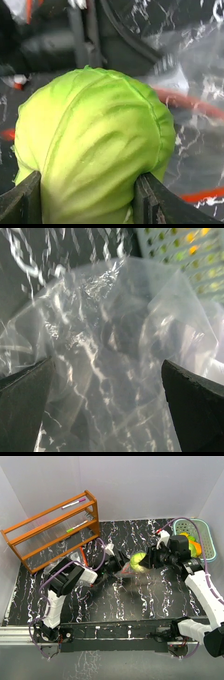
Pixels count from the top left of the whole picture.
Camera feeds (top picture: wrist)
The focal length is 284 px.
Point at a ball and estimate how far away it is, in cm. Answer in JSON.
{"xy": [93, 147], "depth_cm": 11.7}
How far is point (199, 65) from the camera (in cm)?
34.7
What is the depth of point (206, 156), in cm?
33.7
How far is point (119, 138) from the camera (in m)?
0.120
